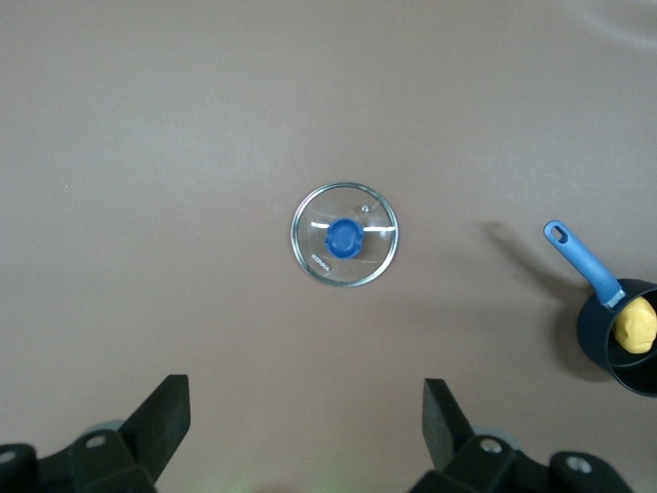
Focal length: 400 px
- shift to point the gripper at the lid: right by 3.0 centimeters / up by 5.3 centimeters
